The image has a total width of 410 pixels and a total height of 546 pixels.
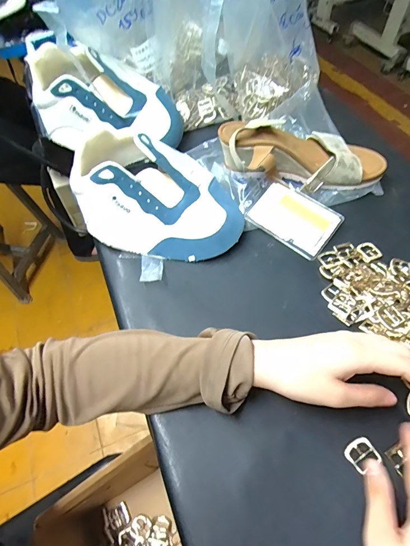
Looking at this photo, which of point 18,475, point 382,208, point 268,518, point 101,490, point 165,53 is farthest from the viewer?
point 18,475

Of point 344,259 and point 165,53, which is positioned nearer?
point 344,259

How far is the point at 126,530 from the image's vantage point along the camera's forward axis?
0.422 meters

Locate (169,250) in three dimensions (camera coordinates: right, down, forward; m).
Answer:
(-0.047, -0.029, 0.438)

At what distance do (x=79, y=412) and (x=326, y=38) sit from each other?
252.3 cm

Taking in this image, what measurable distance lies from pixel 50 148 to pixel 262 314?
0.441 m

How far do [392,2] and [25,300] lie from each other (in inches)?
89.58

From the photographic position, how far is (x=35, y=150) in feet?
1.844

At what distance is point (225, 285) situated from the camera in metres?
0.418

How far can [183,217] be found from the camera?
433 mm

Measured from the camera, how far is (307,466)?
0.300 m

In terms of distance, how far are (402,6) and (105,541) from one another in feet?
7.953

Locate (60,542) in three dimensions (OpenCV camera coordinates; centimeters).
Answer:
(-16.2, 30.3, 37.4)

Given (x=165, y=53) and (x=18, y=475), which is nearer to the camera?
(x=165, y=53)

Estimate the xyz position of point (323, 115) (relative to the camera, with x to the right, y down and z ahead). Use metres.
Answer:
(0.181, -0.241, 0.510)

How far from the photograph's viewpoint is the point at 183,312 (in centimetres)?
40.2

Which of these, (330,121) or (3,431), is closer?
(3,431)

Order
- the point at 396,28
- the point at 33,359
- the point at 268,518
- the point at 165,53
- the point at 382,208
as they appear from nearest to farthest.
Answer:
the point at 268,518 < the point at 33,359 < the point at 382,208 < the point at 165,53 < the point at 396,28

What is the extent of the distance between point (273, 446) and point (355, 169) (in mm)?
359

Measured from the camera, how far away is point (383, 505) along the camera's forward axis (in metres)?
0.259

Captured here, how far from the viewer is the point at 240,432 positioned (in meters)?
0.319

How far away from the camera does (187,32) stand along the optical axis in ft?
1.945

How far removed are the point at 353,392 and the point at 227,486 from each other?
0.459 feet
